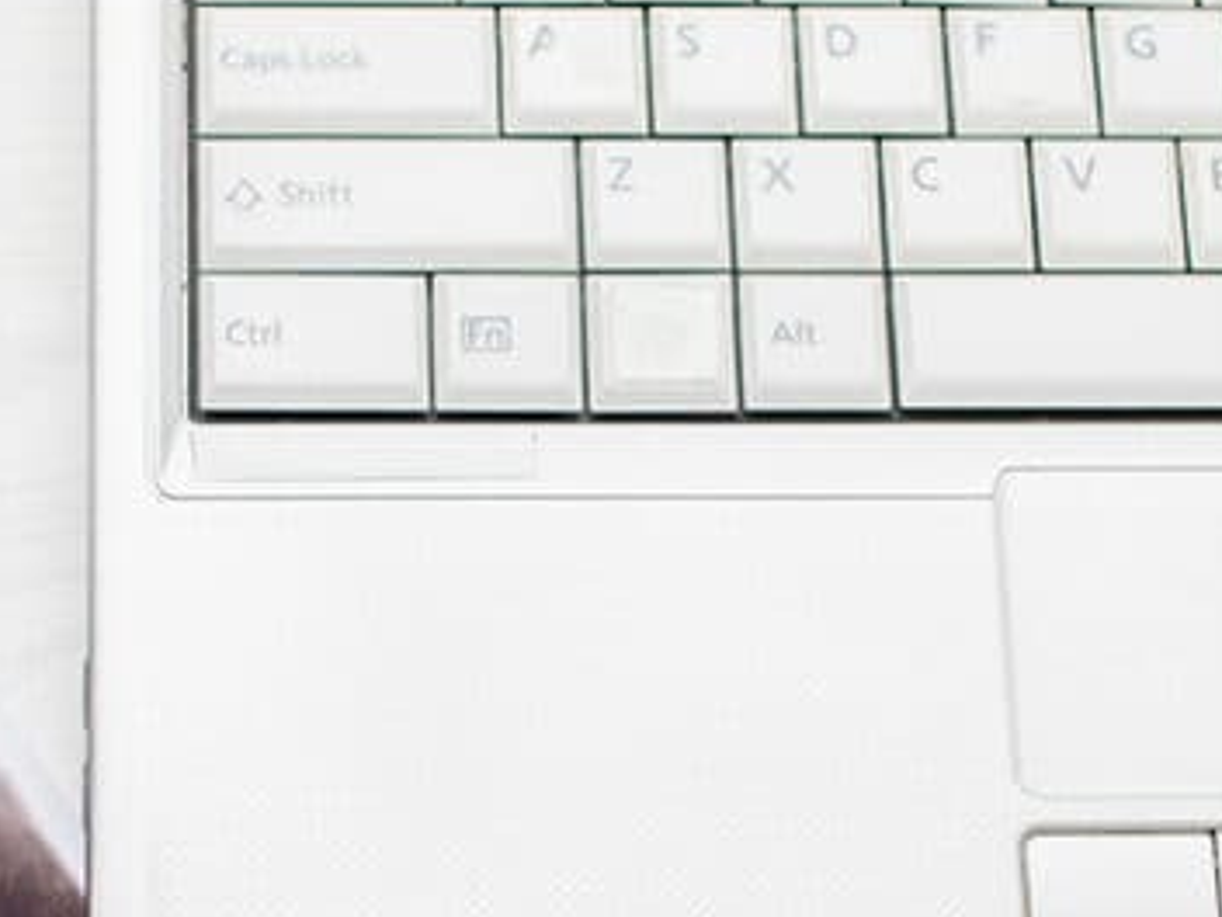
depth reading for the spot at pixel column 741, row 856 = 54.3 cm
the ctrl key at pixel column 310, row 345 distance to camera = 55.0 cm
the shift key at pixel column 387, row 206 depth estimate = 55.4 cm
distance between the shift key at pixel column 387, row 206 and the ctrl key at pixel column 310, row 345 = 2.0 cm
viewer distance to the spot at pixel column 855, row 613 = 55.1 cm
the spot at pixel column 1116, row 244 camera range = 55.7 cm
